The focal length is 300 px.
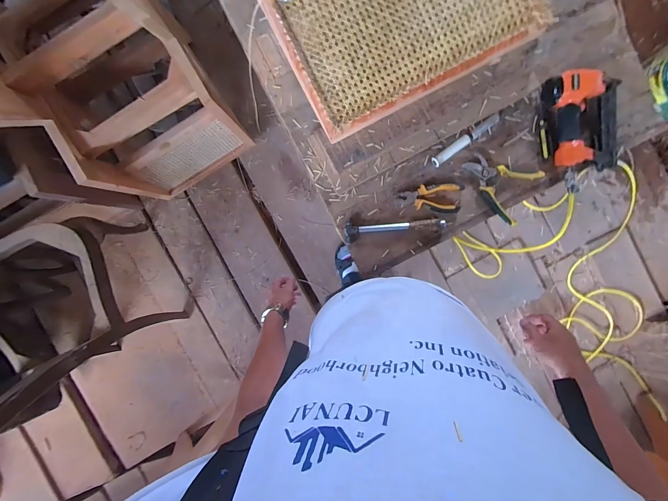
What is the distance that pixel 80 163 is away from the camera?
916 mm

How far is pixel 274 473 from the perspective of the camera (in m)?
0.202

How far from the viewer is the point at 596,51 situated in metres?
0.700

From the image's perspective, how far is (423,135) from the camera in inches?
27.26

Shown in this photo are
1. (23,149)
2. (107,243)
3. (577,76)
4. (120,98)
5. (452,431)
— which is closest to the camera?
(452,431)

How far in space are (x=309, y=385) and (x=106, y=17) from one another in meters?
1.125

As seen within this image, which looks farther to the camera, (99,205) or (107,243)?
(107,243)

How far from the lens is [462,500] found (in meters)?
0.175

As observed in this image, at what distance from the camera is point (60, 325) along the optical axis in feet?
4.201

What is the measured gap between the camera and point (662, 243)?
57.38 inches

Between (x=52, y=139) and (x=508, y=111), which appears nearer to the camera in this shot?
(x=508, y=111)

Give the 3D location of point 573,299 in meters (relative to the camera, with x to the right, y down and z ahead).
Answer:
(1.198, 0.245, 1.500)

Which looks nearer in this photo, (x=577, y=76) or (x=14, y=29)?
(x=577, y=76)

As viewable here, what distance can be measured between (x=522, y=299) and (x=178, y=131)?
1.677 metres

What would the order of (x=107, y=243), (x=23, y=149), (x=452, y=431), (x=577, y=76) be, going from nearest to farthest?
(x=452, y=431) → (x=577, y=76) → (x=23, y=149) → (x=107, y=243)

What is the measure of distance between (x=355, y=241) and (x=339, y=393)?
1.625ft

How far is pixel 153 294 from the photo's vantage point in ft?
4.417

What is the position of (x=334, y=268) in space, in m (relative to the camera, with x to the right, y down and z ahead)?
(0.003, 0.084, 1.407)

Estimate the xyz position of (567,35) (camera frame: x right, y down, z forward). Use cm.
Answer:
(55.0, -50.7, 70.8)

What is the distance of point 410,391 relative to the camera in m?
0.260

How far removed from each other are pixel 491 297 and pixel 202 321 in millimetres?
1375

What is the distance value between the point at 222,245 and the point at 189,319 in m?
0.364

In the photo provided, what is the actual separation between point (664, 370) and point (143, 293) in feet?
8.259
